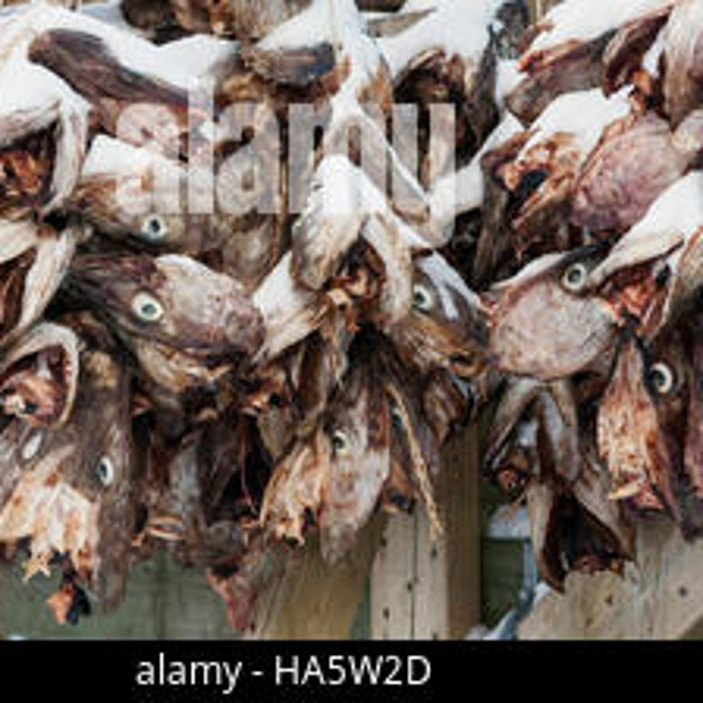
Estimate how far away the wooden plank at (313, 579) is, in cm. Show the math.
Endpoints: (245, 636), (384, 517)
Actual span ≈ 25.5 cm
Apparent span = √((384 − 245)² + (636 − 517)²) = 183 px
Focal length ≈ 1750 px
Distance = focal length × actual span / apparent span = 1750 × 25.5 / 183 = 243.9 cm
